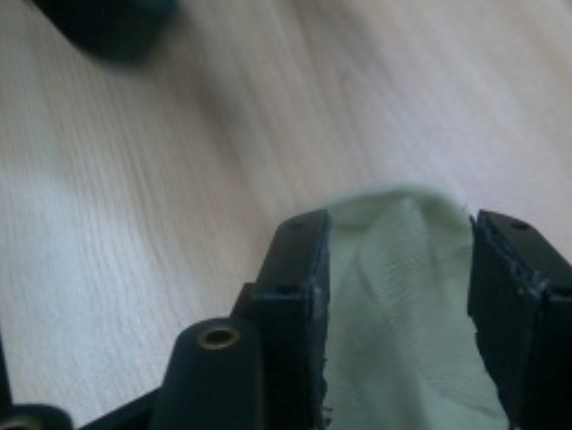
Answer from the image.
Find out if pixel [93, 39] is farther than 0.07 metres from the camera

yes

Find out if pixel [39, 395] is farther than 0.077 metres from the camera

yes

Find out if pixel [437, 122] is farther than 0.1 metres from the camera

yes

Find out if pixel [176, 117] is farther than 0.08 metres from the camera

yes

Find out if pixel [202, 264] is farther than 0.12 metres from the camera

yes

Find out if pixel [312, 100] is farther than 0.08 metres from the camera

yes

